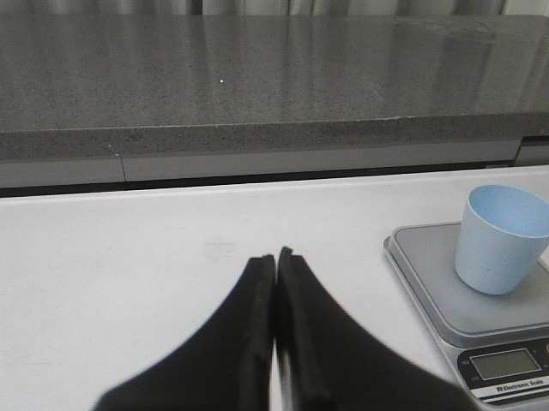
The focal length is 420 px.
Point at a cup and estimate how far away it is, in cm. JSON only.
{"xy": [503, 235], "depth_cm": 34.0}
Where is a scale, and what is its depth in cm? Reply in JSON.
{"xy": [492, 337], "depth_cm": 36.4}
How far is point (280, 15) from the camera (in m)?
1.071
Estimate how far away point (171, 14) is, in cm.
105.3
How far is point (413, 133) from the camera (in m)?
0.596
